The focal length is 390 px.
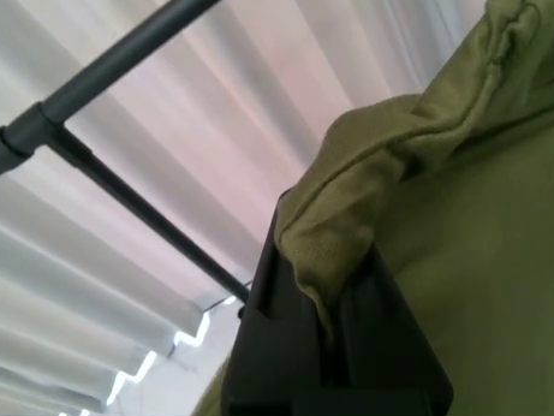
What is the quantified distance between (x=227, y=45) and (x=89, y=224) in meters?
0.741

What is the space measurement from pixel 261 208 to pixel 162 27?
1.099m

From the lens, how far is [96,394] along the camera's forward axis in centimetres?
167.6

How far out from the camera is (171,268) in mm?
1521

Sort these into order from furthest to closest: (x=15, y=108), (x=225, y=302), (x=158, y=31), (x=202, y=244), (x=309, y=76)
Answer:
(x=225, y=302) > (x=202, y=244) > (x=309, y=76) > (x=15, y=108) > (x=158, y=31)

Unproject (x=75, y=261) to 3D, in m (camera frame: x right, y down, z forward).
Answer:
(-0.675, 0.179, 1.301)

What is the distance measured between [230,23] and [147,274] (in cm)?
96.3

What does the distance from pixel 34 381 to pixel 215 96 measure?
1341mm

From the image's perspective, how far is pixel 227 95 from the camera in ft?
3.772

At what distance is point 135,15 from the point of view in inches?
37.25

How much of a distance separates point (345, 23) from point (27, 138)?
96.5 centimetres

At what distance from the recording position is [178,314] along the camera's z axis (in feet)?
5.233

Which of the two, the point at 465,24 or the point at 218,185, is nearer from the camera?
the point at 465,24

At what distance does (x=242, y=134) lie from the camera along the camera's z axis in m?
1.241

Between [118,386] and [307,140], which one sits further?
[118,386]

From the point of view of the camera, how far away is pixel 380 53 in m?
1.189

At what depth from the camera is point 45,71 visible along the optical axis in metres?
0.960

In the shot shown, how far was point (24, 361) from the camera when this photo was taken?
1.476m

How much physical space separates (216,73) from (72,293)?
0.910 m

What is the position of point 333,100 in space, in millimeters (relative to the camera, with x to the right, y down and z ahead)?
(181, -344, 1251)

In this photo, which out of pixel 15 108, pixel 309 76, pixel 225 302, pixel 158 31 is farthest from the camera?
pixel 225 302

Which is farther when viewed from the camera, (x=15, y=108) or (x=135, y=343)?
(x=135, y=343)

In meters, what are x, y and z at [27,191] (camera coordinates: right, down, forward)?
(-0.749, -0.048, 1.164)
